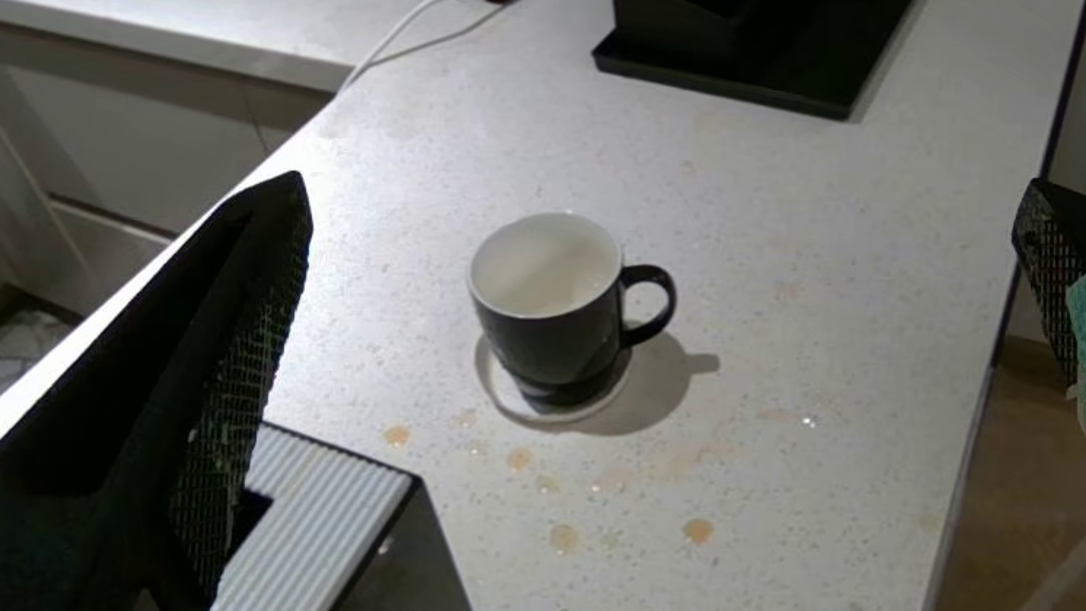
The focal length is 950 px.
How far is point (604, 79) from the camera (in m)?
0.854
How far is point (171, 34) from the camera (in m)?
1.040
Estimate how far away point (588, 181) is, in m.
0.751
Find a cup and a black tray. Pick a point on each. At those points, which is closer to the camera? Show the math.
Cup: at (550, 276), depth ≈ 56.1 cm
Black tray: at (809, 72), depth ≈ 80.8 cm
Comparison: 56.1 < 80.8
Closer: cup
